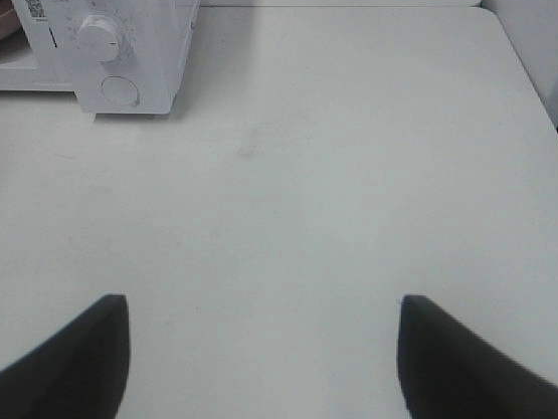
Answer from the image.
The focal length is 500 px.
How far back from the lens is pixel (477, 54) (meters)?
0.614 meters

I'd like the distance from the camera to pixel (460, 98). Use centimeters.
55.8 centimeters

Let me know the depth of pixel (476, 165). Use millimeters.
490 millimeters

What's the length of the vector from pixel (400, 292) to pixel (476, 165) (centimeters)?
17.1 centimeters

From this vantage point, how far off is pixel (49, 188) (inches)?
18.5 inches

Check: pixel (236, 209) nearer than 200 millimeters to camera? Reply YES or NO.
NO

